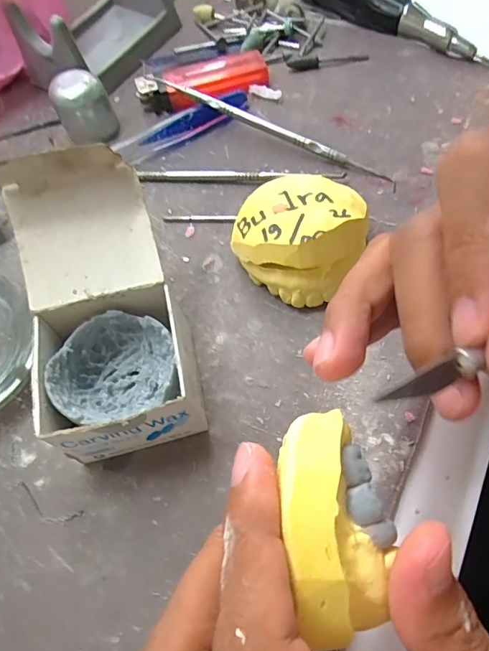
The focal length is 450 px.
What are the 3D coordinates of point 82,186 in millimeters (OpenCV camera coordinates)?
(-62, -53, 205)

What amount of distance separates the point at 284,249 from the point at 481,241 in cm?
10.8

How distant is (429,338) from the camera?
0.359 ft

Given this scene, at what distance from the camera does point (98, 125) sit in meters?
0.30

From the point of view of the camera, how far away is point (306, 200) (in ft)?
0.69

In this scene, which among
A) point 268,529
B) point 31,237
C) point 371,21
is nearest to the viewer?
point 268,529

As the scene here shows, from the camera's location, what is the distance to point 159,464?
0.617ft

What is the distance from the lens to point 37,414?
0.563ft

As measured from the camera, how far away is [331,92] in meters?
0.30

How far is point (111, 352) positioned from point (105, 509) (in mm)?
68

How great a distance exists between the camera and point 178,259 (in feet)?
0.81

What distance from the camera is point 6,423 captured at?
21.0 cm

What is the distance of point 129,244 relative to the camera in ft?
0.66

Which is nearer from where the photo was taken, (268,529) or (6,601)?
(268,529)

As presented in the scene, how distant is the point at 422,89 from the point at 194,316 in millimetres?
205

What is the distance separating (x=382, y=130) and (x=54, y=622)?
0.29 m

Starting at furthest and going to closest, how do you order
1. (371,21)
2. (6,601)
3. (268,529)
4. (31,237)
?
(371,21) > (31,237) > (6,601) > (268,529)

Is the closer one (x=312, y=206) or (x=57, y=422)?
(x=57, y=422)

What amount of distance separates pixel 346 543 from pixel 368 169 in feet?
0.72

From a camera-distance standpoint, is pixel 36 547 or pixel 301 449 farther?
pixel 36 547

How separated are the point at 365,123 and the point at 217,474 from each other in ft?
0.73

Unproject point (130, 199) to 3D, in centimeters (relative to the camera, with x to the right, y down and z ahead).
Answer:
(-4.5, -4.9, 20.5)

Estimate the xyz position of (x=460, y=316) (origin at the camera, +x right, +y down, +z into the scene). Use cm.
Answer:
(5.1, -0.2, 10.2)
